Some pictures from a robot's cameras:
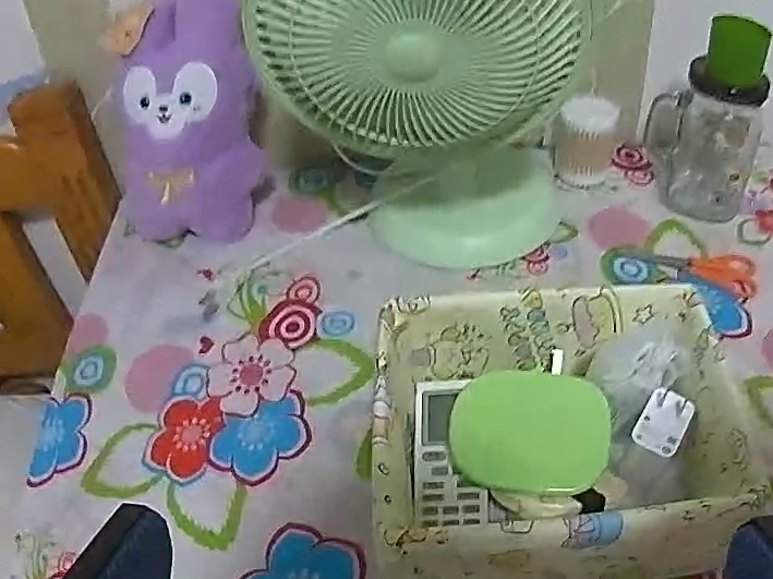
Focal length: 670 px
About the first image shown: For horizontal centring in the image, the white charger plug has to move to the left.
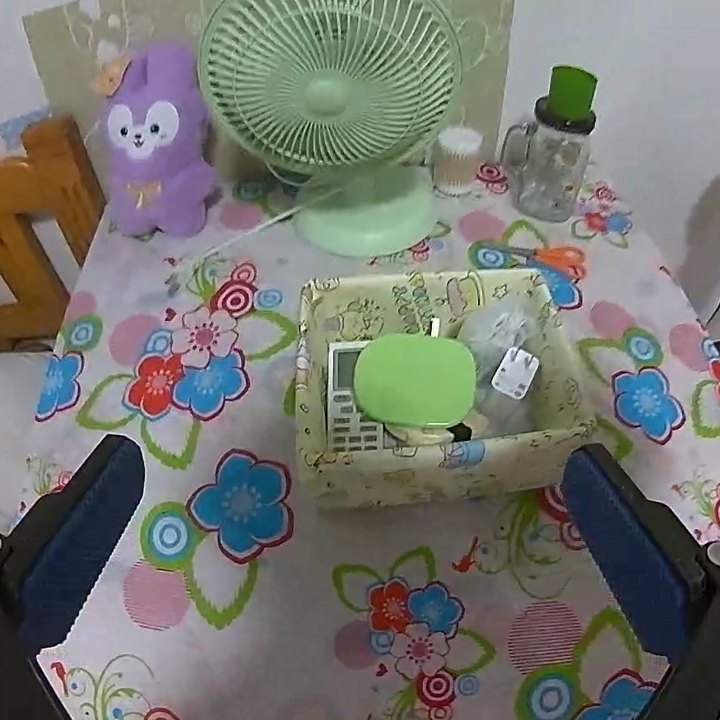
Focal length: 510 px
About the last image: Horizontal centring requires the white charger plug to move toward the left.
